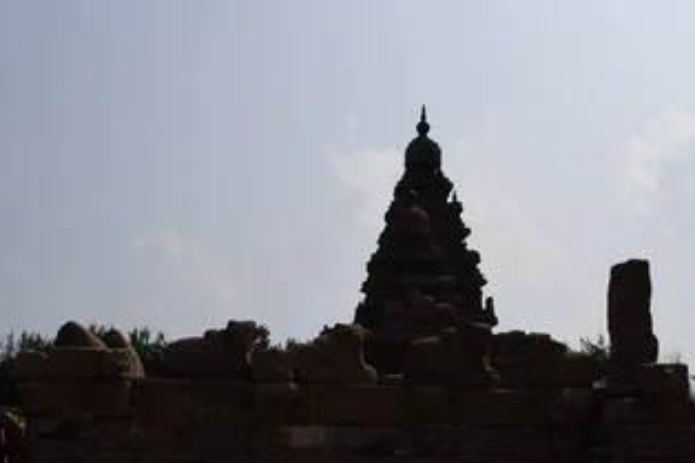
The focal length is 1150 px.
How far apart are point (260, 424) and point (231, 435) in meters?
0.33

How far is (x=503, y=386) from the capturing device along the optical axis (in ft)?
40.7

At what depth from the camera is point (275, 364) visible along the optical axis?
1205cm

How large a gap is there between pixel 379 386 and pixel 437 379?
24.6 inches

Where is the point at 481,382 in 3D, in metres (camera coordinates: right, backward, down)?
(1.44, -12.27, 1.62)

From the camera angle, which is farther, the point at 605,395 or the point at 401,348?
the point at 401,348

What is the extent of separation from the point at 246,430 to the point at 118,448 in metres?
1.34

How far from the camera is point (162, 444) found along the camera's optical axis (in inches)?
476

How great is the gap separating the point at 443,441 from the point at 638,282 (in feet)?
9.38

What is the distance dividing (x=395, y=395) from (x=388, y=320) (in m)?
16.4

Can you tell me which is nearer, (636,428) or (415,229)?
(636,428)

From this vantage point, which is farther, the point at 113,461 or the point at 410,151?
the point at 410,151

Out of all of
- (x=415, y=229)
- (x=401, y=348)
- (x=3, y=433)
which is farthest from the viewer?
(x=415, y=229)

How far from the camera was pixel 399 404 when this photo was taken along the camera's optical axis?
12.2 meters

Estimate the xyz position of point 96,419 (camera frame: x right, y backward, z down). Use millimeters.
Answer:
(-2620, -12158, 1971)

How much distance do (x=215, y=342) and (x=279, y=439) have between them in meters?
1.23

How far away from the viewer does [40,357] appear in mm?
12217

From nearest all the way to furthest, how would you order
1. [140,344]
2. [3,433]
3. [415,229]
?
[3,433], [415,229], [140,344]

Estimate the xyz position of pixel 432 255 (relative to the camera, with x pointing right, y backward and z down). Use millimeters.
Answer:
(2401, -32428, 691)

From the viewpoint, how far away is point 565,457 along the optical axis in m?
12.3

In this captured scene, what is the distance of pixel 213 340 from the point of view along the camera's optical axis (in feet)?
40.2

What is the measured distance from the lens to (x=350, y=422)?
12.1 meters

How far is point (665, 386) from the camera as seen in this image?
1200 centimetres
